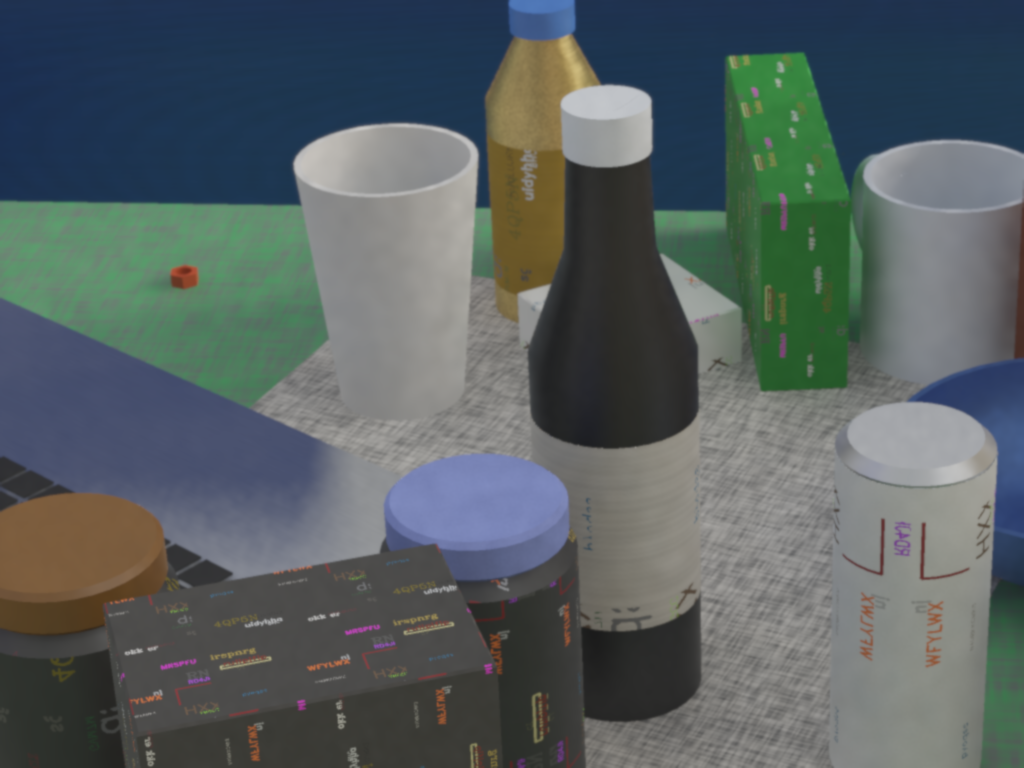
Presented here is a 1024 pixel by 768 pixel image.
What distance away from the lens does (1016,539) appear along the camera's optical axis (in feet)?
3.13

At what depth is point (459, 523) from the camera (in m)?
0.82

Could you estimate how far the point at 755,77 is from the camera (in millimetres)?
1245

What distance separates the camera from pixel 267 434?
1.12 meters

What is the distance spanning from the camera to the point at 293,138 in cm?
153.6

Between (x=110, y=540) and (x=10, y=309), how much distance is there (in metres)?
0.48

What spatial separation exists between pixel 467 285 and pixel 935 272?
206 mm

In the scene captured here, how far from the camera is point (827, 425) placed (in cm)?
112.9

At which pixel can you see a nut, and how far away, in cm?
(184, 277), 127.8 cm

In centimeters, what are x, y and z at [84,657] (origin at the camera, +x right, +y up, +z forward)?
(-12.7, -8.1, 76.3)

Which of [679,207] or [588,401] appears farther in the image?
[679,207]

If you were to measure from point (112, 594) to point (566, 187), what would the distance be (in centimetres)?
21.6

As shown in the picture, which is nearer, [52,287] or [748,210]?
[748,210]

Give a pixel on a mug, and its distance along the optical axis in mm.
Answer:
(938, 256), 1127 mm

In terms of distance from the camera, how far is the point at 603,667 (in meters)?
0.93

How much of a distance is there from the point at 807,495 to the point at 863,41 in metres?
0.46

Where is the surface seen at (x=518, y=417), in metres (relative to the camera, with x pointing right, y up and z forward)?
(0.003, -0.015, 1.148)

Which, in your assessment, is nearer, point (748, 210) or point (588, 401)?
point (588, 401)

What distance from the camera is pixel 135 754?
2.232 feet
